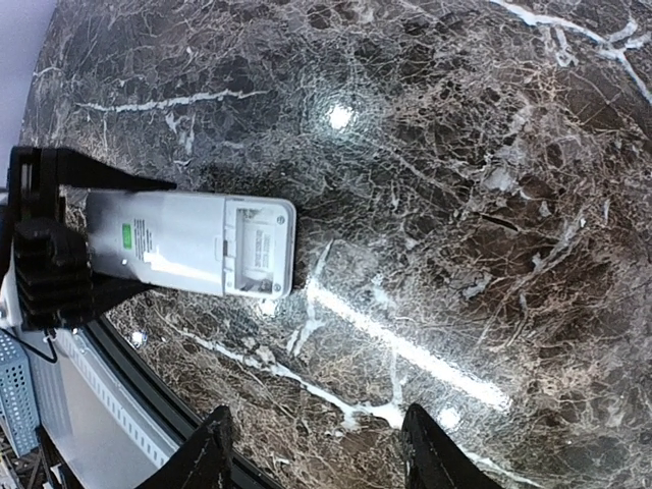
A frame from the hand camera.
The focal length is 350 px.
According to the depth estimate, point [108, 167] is 17 centimeters from the camera.
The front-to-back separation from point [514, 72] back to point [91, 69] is 16 centimeters.
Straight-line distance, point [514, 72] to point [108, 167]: 21 centimeters.
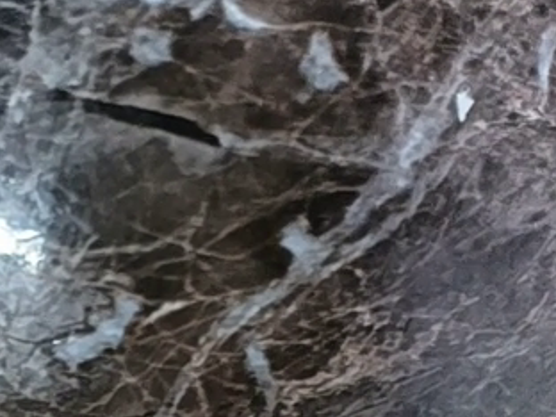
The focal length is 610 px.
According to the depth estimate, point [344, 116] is 7 centimeters from the camera.
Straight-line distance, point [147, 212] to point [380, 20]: 4 centimeters.
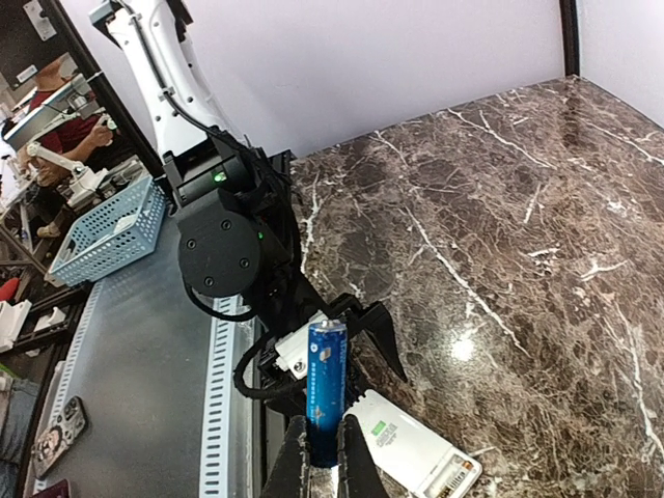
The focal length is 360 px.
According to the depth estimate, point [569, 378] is 27 centimeters from the camera.
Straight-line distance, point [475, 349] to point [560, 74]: 77 centimeters.
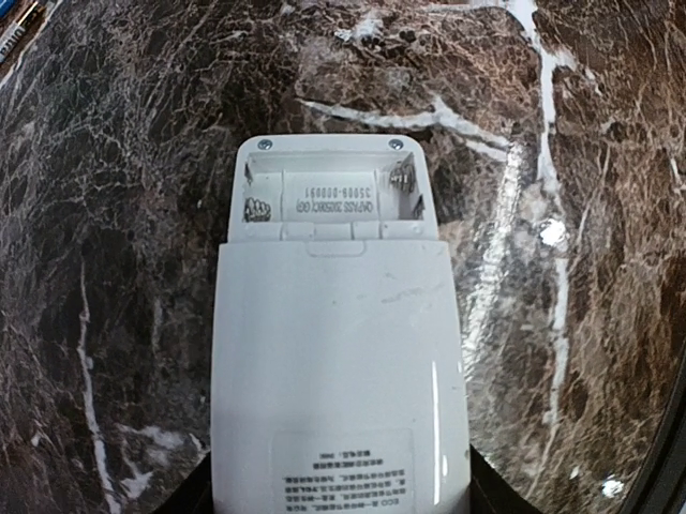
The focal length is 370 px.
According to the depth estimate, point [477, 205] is 11 centimeters from the camera.
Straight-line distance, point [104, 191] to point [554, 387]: 17 centimeters.
